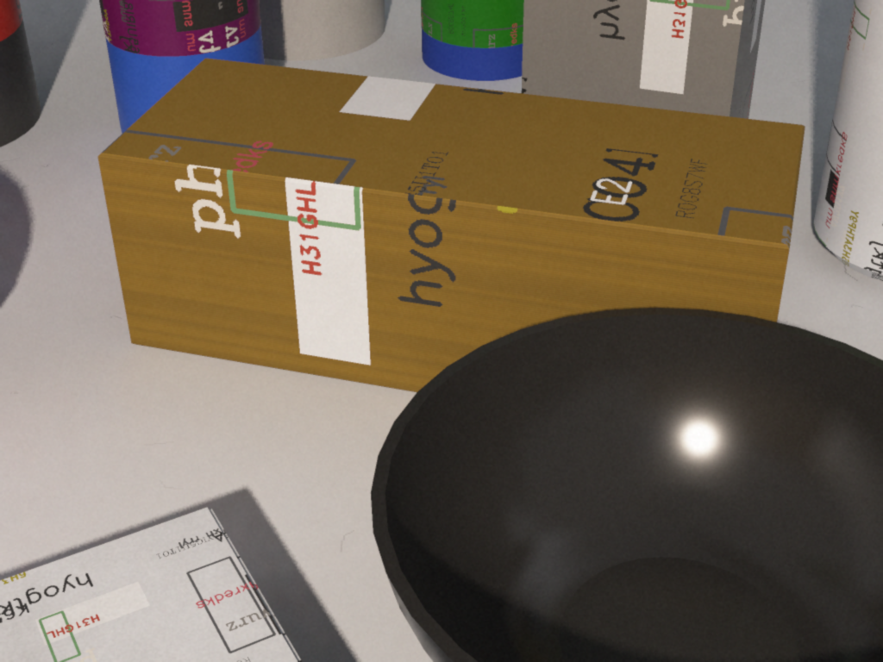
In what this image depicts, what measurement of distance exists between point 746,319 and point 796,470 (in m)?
0.039

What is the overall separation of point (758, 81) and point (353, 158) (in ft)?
0.855

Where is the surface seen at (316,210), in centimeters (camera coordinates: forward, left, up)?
(34.6, 3.4, 3.2)

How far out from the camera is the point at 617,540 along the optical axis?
0.315 m

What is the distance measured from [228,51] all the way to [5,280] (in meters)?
0.124

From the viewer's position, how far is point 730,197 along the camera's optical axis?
0.332 meters

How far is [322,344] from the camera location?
37.2cm

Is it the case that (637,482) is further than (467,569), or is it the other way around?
(637,482)

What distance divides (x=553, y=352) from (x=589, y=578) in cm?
5.5

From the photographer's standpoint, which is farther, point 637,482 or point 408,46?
point 408,46

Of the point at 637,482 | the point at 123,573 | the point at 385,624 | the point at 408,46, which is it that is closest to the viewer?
the point at 123,573

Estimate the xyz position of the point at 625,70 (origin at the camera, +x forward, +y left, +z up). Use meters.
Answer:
(0.433, -0.062, 0.088)

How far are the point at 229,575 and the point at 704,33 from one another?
24.3cm

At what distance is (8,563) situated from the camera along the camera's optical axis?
0.318 m

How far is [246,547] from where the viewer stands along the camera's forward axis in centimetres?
32.1

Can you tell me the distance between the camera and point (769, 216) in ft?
1.064

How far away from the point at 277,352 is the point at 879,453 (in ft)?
0.563

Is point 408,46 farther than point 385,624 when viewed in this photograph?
Yes

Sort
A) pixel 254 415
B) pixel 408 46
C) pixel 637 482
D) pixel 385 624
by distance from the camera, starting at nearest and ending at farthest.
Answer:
pixel 385 624 < pixel 637 482 < pixel 254 415 < pixel 408 46

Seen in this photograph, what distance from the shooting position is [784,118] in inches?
20.46

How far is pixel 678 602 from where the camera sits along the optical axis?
0.984 ft

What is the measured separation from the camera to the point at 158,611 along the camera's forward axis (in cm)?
26.8

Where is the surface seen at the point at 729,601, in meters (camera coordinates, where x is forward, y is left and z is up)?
(0.300, -0.067, -0.063)
